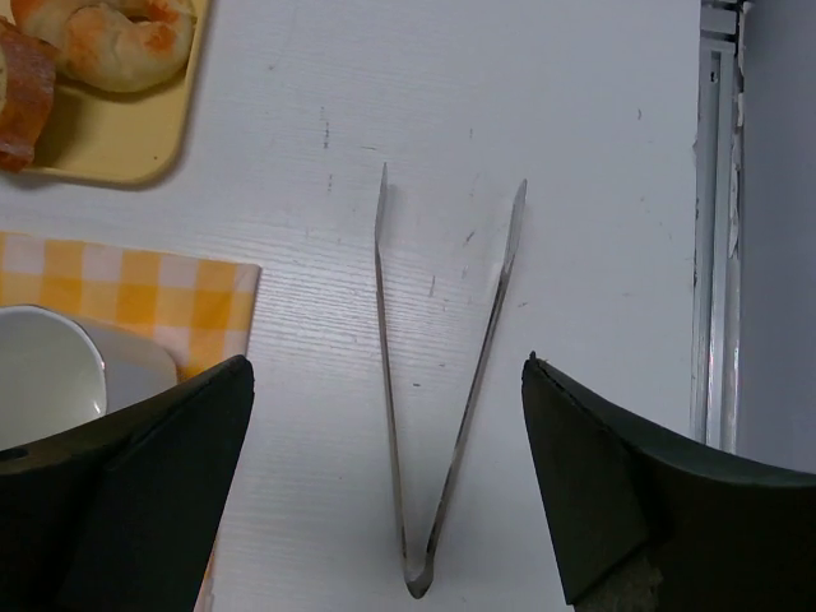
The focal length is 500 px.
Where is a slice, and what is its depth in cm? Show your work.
Position in the image: (27, 58)
Edges: (28, 36), (28, 165)
Apparent size = 165 − 36 = 129 px
Physical size ≈ 7.7 cm
Depth = focal length × physical size ÷ apparent size = 500 × 7.7 ÷ 129 = 29.8 cm
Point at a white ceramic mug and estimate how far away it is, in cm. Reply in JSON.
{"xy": [74, 370], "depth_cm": 27.1}
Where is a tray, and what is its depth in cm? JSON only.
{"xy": [115, 139], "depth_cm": 35.2}
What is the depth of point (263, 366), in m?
0.336
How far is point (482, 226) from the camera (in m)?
0.359
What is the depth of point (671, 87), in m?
0.383
